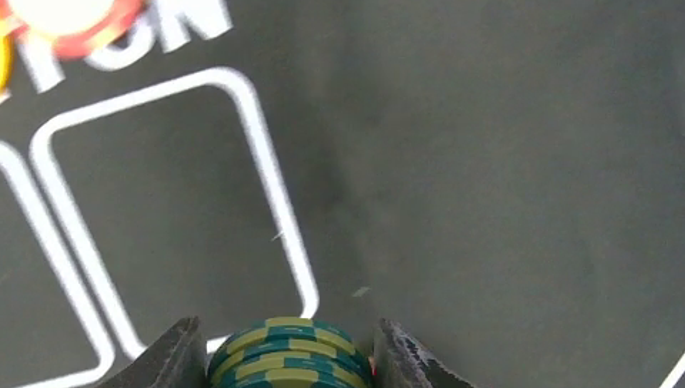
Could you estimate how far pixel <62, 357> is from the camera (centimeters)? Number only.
21.8
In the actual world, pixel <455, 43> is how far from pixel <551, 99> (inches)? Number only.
1.4
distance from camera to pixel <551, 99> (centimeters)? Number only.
20.1
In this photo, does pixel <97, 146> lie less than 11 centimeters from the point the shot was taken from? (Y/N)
N
